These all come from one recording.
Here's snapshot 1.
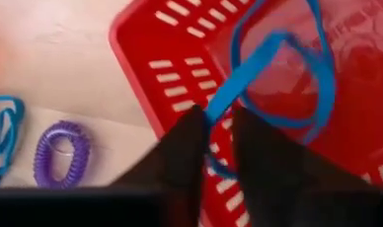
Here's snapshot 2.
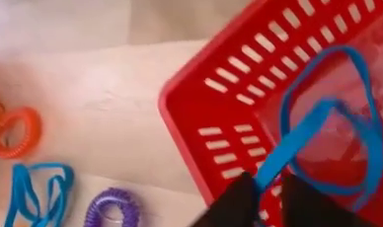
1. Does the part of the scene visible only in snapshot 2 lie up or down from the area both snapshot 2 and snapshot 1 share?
Up.
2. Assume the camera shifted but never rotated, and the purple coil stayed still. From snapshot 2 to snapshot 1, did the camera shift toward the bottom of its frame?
Yes.
